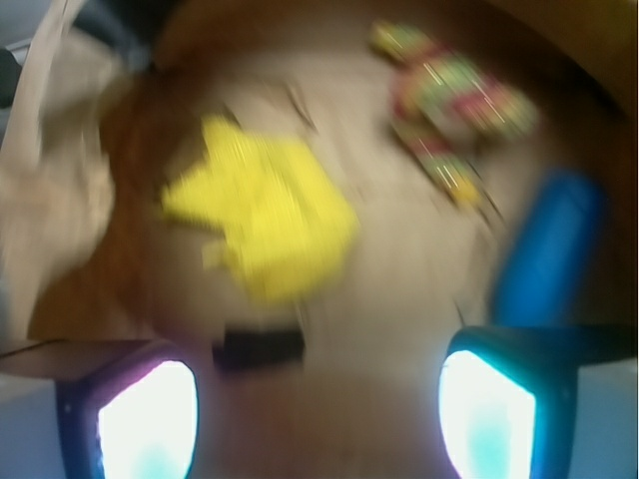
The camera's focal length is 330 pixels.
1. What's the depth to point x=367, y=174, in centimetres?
about 18.3 cm
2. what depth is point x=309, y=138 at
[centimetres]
about 18.2 cm
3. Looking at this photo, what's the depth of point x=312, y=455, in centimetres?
about 18.5 cm
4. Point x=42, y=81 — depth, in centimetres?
about 8.9 cm
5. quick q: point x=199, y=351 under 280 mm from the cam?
yep
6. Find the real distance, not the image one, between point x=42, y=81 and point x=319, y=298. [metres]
about 0.150 m
